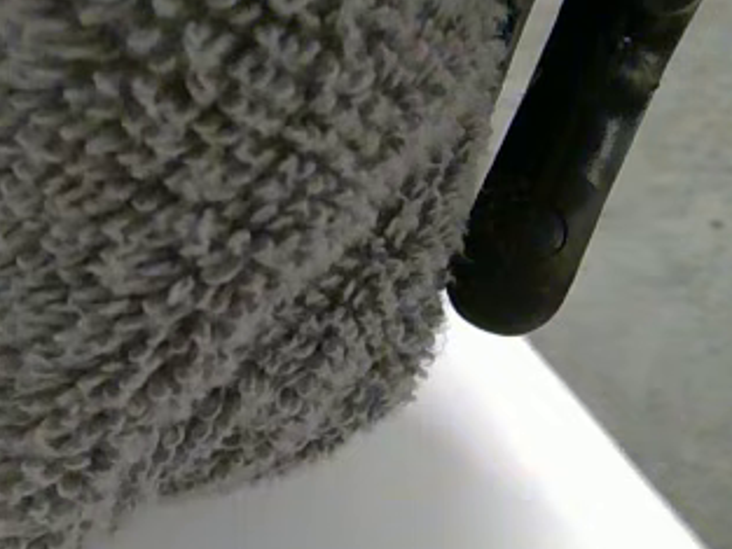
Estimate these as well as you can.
distance camera to the point at (595, 323):
22.9 inches
measured depth of the point at (567, 356):
23.1 inches
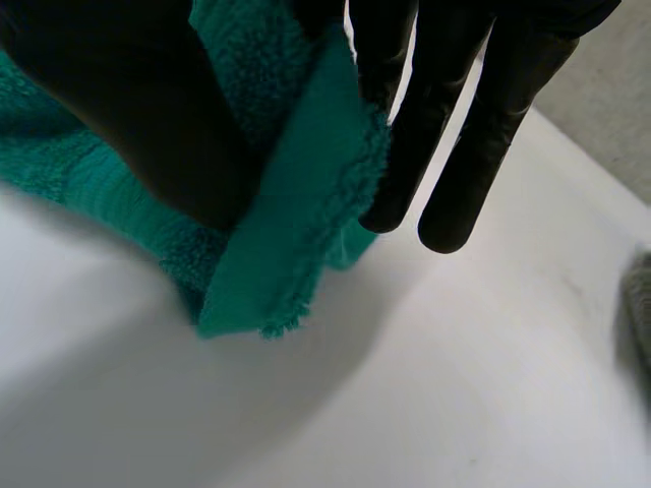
distance camera to the point at (128, 469):
4.2 inches
measured depth of the point at (287, 451):
5.1 inches
